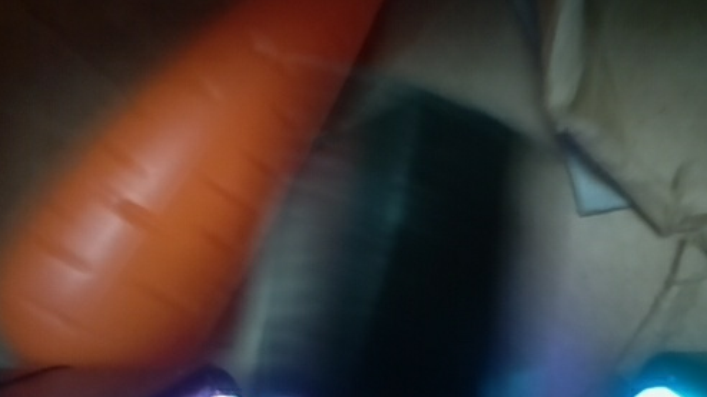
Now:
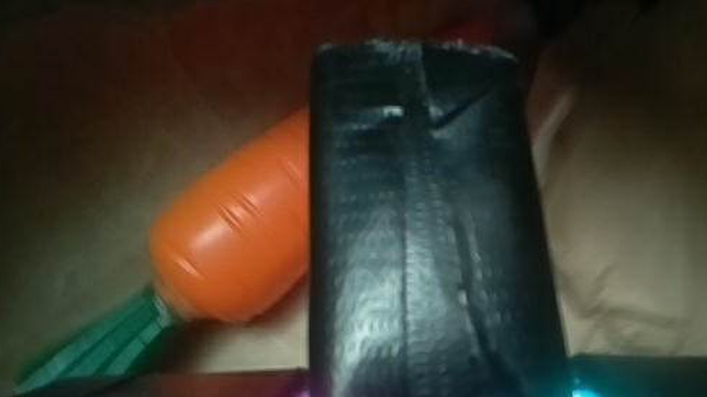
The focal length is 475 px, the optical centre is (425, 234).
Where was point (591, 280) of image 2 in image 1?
[664, 189]
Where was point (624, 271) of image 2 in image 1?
[706, 165]
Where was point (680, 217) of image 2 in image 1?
out of view
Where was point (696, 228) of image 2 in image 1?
out of view
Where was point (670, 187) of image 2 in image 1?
out of view
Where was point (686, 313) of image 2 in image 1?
out of view
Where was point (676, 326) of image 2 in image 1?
out of view
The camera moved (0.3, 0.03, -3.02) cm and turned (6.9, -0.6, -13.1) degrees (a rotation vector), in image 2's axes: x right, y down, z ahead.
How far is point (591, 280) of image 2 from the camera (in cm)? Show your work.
Match in image 1: (664, 189)
Lens distortion: small
Corrected for the turn = (664, 189) rotated by (-6.9, 0.6, 13.1) degrees = (668, 302)
Disparity in x = 668 - 591 = 77 px
Pixels from centre = 668 - 425 = 243 px
Depth = (focal length × move right - pixels from centre × move ahead) / disparity = (475 × 0.3 - 243 × (-3.02)) / 77 = (142.5 - (-733.86)) / 77 = 876.36 / 77 = 11.4 cm
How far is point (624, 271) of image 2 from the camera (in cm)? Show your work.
Match in image 1: (706, 165)
Lens distortion: too large to triangulate
Depth by eye ≈ 10.9 cm
